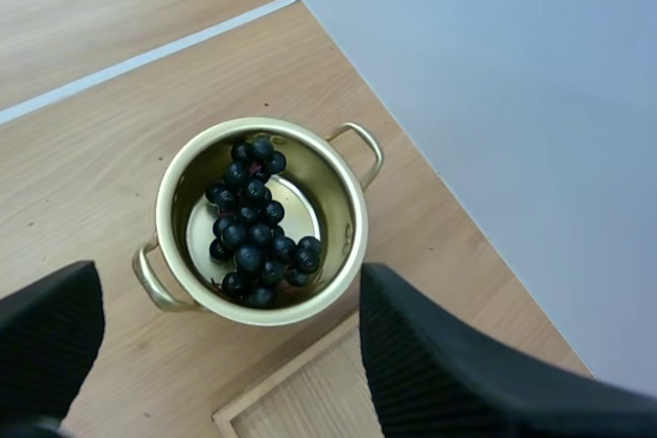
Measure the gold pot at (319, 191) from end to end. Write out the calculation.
True span ≈ 16.4 cm
Edge pixels: (157, 200), (366, 235)
Span in pixels = √((366 − 157)² + (235 − 200)²) = 212 px
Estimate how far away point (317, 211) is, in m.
0.429
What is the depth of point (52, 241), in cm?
38.6
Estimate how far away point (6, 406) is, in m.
0.079
